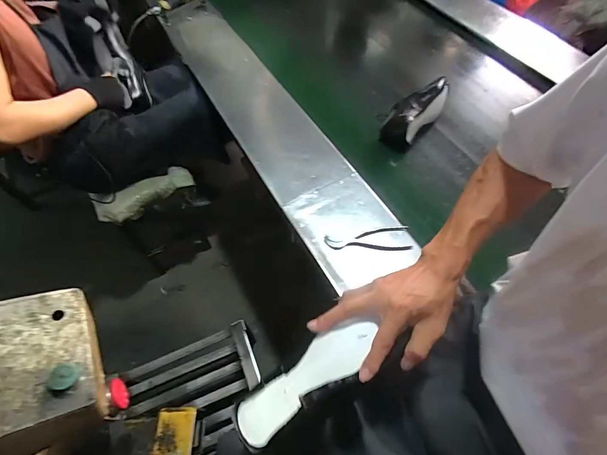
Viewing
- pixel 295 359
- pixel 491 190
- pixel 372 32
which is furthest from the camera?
pixel 372 32

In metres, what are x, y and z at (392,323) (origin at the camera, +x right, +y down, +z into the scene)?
(0.103, 0.110, 0.384)

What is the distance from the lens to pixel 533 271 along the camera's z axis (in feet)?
1.08

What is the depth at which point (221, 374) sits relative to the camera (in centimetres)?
105.6

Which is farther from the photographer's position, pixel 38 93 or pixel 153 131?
pixel 153 131

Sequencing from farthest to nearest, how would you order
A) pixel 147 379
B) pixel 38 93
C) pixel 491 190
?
pixel 147 379
pixel 38 93
pixel 491 190

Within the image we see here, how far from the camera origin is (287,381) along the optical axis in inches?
16.82

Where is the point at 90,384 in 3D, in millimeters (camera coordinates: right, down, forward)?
(-364, 269, 569)

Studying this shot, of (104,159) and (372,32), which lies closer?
(104,159)

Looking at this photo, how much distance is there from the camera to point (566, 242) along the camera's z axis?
0.30 m

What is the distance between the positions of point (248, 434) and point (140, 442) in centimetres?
65.5

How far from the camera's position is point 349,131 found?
0.99 meters

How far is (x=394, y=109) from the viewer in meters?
1.03

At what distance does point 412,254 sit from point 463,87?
0.72 metres

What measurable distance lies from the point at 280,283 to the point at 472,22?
1329 mm

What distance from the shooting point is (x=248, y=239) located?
1401 mm

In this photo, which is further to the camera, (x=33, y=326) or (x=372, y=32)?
(x=372, y=32)

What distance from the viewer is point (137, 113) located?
3.489 feet

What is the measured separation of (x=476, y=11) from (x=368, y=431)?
1.56 meters

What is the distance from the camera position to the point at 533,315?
34.1 cm

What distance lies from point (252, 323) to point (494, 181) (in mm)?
1141

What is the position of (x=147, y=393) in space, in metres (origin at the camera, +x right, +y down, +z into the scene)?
(-0.479, 0.511, 1.026)

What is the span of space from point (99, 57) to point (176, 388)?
3.371 ft
